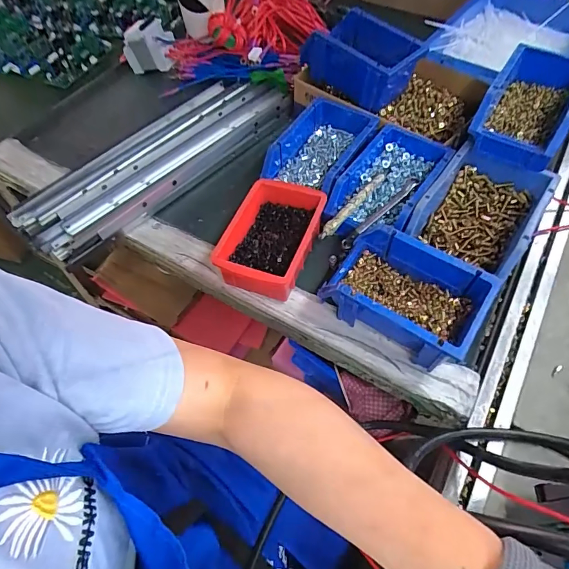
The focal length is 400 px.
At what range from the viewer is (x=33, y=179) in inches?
23.60

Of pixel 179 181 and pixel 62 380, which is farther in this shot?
pixel 179 181

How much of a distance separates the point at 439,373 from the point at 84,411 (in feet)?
1.164

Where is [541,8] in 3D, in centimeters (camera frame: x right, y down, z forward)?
(50.0, -53.7, 78.4)

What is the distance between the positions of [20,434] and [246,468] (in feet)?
1.210

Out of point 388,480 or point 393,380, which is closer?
point 388,480

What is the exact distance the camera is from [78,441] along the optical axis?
0.237 metres

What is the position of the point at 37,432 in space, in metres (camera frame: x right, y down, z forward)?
(-0.122, 0.073, 0.199)

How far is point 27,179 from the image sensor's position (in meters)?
0.599

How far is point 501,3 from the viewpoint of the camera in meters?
0.764

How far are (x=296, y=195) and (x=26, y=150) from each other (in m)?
0.441

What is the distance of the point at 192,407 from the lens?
281 mm

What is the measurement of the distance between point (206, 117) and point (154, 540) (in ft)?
1.869

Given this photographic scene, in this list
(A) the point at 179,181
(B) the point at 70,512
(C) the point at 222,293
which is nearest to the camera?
(B) the point at 70,512

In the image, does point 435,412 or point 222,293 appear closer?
point 435,412

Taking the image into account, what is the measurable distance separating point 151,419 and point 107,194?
394mm

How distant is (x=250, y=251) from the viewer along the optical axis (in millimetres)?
501

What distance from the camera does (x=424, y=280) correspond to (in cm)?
46.8

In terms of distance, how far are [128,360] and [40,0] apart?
1210 millimetres

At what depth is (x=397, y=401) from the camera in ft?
1.842

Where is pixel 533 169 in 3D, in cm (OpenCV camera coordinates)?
(30.4, -14.0, 49.0)

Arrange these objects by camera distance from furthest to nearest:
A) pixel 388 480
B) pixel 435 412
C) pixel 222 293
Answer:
1. pixel 222 293
2. pixel 435 412
3. pixel 388 480

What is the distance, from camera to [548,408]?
1.438ft
